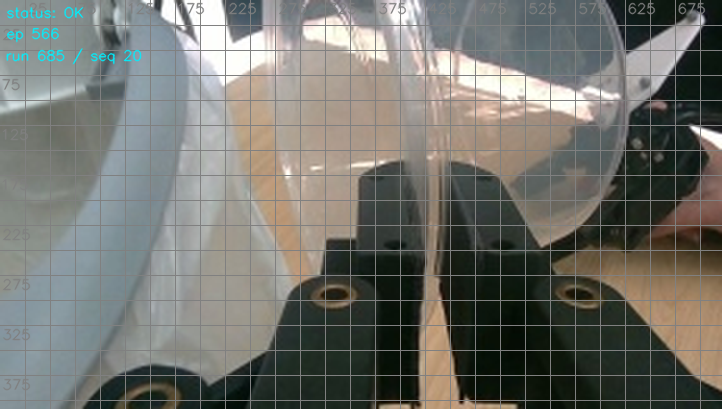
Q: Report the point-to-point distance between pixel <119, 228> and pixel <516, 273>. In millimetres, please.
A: 75 millimeters.
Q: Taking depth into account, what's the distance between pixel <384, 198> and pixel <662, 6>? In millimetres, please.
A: 1288 millimeters.
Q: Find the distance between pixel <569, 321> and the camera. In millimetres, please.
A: 66 millimeters.
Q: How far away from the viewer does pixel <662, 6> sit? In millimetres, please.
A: 1132 millimeters.
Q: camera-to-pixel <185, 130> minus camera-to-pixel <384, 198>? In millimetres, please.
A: 46 millimeters.
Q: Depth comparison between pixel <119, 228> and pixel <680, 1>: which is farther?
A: Pixel <680, 1>.
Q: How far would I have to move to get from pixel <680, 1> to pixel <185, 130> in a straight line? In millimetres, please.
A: 1268 millimeters.
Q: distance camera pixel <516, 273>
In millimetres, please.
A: 76 millimeters.
